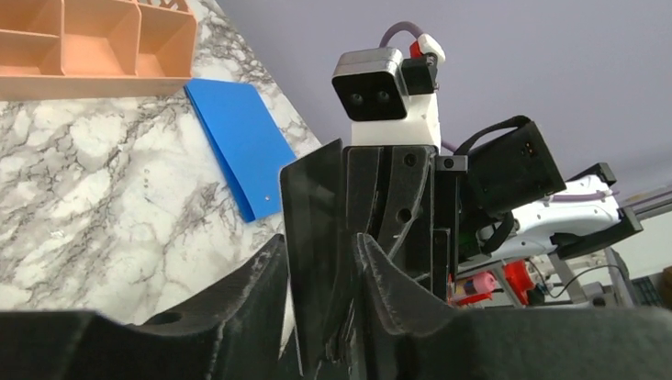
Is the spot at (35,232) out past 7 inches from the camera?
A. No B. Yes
B
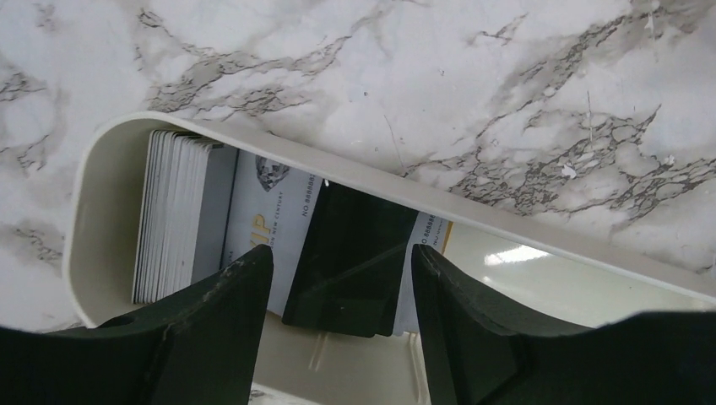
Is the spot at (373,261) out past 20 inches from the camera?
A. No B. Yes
A
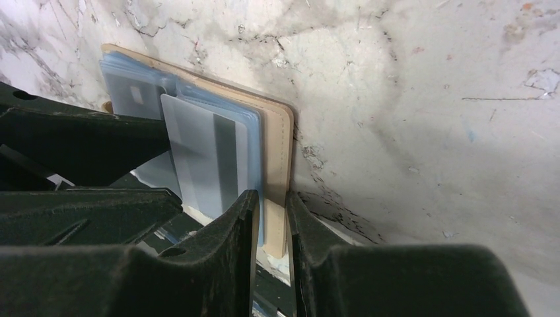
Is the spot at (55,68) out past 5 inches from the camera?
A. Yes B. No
A
